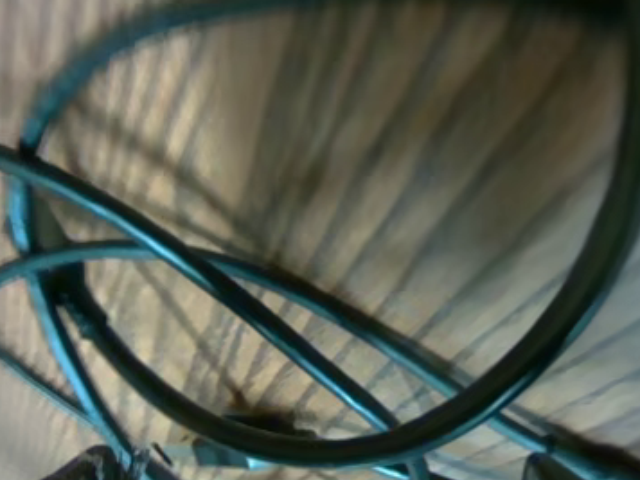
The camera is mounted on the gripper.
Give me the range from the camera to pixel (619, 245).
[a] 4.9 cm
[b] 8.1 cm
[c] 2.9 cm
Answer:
b
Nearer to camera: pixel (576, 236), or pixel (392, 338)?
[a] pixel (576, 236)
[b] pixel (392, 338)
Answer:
a
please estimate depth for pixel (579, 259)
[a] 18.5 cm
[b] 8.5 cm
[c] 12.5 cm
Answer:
b
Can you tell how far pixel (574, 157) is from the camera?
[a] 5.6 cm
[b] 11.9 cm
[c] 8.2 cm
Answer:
c
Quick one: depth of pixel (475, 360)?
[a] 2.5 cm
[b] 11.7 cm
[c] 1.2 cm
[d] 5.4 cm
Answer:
b
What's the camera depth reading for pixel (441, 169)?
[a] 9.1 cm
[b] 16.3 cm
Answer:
a
